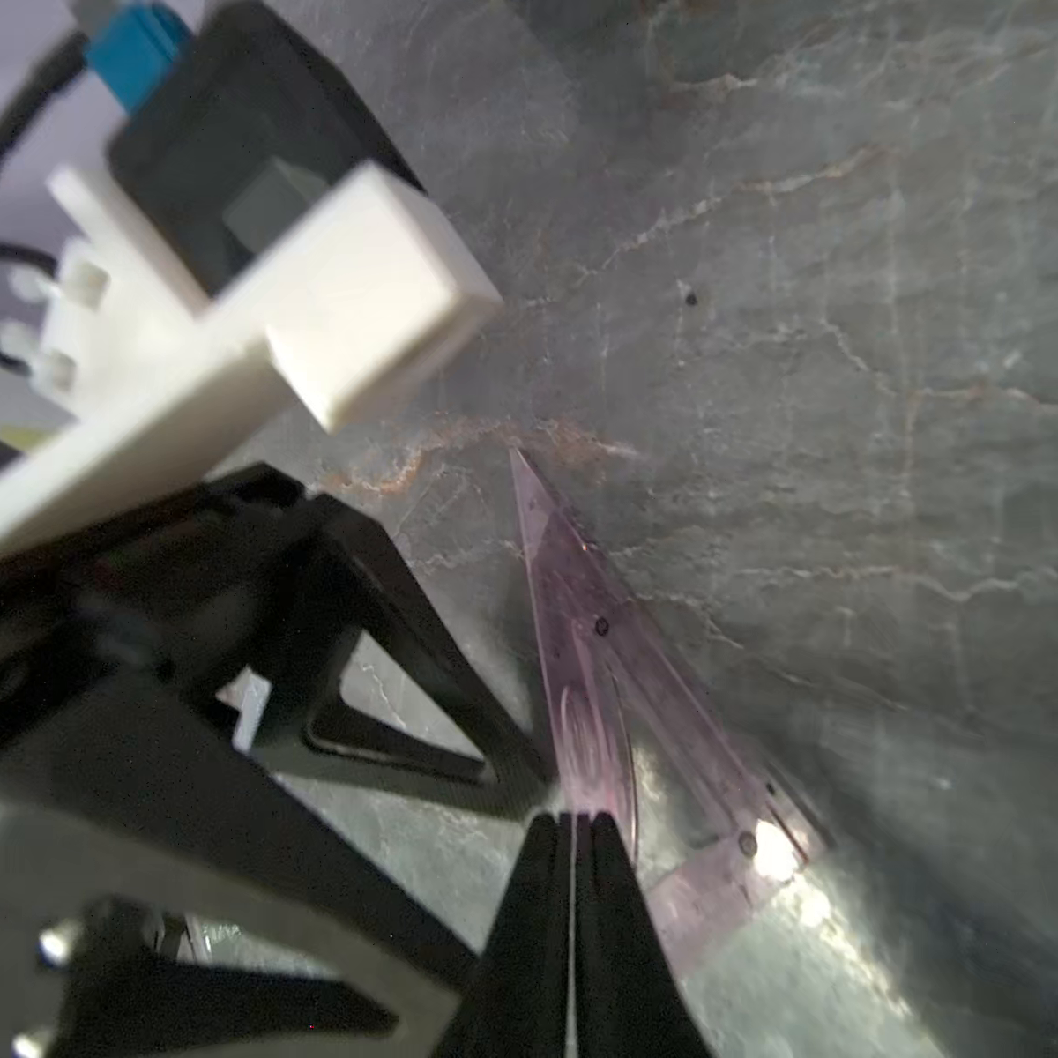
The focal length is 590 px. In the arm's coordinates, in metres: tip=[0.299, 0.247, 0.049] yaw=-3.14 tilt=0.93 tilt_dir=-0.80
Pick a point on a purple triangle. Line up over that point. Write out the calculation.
Purple triangle: at (594, 659)
Spot straight below the gripper: (699, 798)
Gap right in the image ≈ -0.028 m
Gap up in the image ≈ 0.024 m
Image right, in the arm's axes = (cos(yaw), sin(yaw)) = (cos(-3.14), sin(-3.14)) = (-1.000, -0.002)
Image up, in the arm's axes = (-sin(yaw), cos(yaw)) = (0.002, -1.000)
Move = gap right * image right + gap up * image up = -0.028 * (-1.000, -0.002) + 0.024 * (0.002, -1.000) = (0.028, -0.024) m
Goal = tip + move = (0.299, 0.247) + (0.028, -0.024) = (0.327, 0.223) m
Length of the move = sqrt(0.028^2 + (-0.024)^2) = 0.037 m
Lined up to begin with (within 0.02 m)? 0.037 >= 0.02, so no
